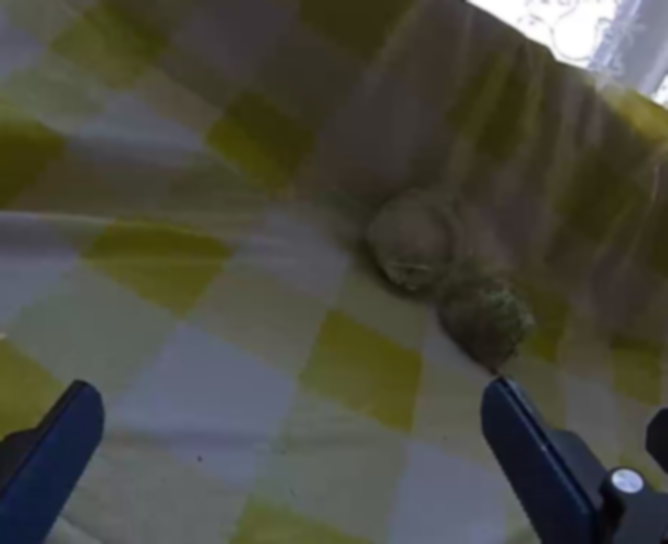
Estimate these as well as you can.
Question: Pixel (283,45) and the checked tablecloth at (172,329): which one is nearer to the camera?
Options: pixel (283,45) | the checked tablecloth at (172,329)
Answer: the checked tablecloth at (172,329)

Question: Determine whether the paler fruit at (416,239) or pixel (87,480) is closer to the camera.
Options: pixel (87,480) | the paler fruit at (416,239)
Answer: pixel (87,480)

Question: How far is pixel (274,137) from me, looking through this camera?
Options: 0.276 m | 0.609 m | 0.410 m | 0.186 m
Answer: 0.276 m

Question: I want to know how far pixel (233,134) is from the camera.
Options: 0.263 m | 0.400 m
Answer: 0.263 m

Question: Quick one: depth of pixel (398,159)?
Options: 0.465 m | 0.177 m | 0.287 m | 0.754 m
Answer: 0.287 m

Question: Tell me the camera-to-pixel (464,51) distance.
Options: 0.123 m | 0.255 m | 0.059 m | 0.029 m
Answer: 0.255 m

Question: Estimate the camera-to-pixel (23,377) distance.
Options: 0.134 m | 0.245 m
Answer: 0.134 m

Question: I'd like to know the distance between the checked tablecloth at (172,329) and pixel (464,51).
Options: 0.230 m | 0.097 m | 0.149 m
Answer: 0.230 m

